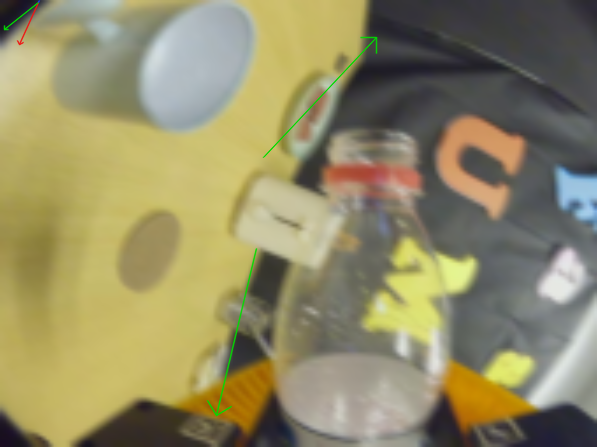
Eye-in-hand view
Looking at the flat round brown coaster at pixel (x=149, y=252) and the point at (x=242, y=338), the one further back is the point at (x=242, y=338).
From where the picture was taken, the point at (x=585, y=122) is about 66.4 cm away.
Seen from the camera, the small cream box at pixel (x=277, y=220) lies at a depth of 46.8 cm.
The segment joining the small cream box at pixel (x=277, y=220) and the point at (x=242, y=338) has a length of 59.3 cm.
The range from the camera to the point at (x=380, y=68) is 77.6 cm.
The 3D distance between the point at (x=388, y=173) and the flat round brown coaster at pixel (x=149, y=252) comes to 29.7 cm.
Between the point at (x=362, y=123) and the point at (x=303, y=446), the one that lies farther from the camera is the point at (x=362, y=123).
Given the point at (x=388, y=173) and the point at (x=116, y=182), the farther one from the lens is the point at (x=116, y=182).
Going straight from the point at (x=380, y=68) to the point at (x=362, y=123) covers 23.9 cm.
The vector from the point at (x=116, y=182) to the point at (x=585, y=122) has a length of 141.3 cm.
